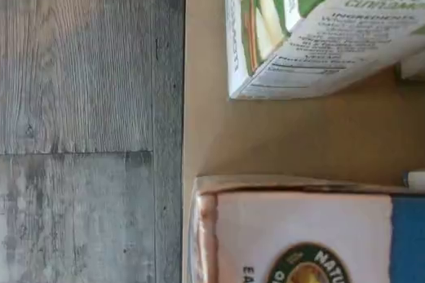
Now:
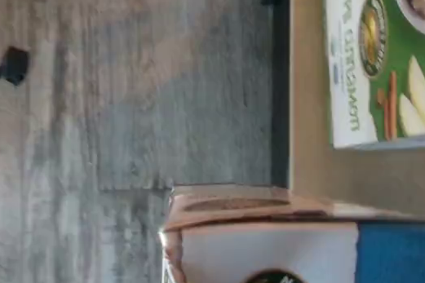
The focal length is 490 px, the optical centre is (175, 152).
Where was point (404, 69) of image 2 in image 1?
out of view
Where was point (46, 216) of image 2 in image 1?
out of view
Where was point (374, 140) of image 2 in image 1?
[247, 76]
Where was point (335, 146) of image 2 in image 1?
[231, 97]
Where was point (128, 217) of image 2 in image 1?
[22, 184]
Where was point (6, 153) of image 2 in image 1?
out of view
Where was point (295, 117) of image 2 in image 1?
[189, 63]
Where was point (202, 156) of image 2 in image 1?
[108, 117]
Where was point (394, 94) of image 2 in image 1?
[252, 10]
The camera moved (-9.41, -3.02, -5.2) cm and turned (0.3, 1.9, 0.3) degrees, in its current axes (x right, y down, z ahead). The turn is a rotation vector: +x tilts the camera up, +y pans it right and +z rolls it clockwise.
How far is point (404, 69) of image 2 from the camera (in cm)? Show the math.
Match in image 1: out of view, so can't triangulate
Depth by eye: about 26.2 cm
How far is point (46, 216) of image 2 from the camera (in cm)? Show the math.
Match in image 1: out of view, so can't triangulate
Depth by eye: about 44.9 cm
